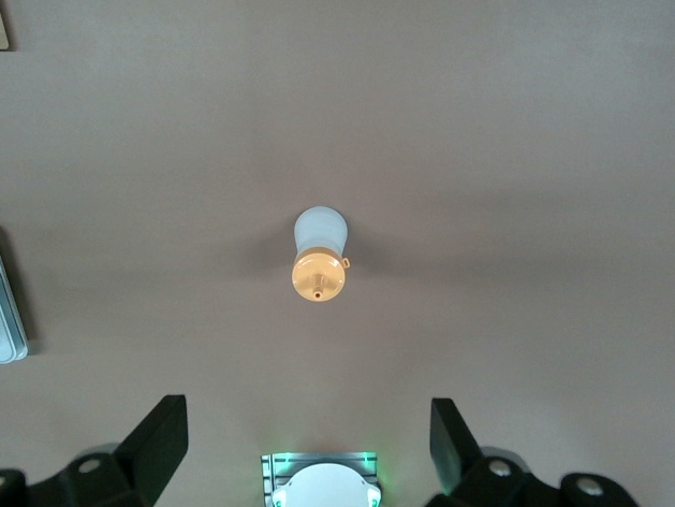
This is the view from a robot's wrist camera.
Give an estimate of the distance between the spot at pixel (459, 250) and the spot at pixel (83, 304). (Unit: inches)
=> 21.2
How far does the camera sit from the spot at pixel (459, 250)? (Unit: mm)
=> 577
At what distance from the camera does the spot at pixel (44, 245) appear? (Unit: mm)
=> 558
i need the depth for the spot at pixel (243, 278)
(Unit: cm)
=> 58.2
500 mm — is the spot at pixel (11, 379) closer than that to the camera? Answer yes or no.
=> no
